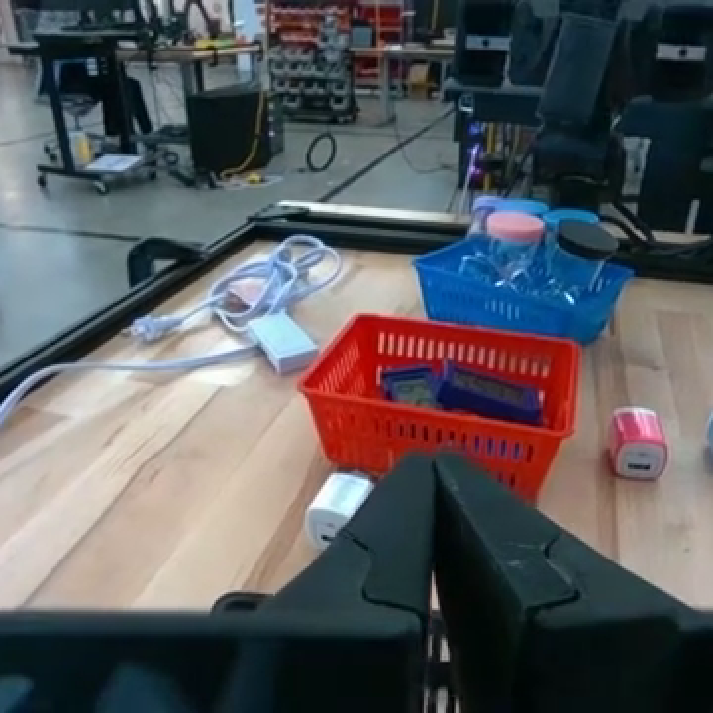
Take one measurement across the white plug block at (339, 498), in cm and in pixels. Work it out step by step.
Physical size ≈ 4.1 cm
Endpoints: (307, 538), (358, 475)
Size in the image = √((358 − 307)² + (538 − 475)²) = 81 px
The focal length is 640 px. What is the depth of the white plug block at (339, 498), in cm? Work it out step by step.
Depth = focal length × physical size ÷ size in the image = 640 × 4.1 ÷ 81 = 32.4 cm
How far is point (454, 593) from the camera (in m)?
0.086
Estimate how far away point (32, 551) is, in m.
0.330
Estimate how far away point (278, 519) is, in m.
0.351
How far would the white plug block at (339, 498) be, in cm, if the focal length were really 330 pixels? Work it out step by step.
Depth = focal length × physical size ÷ size in the image = 330 × 4.1 ÷ 81 = 16.7 cm
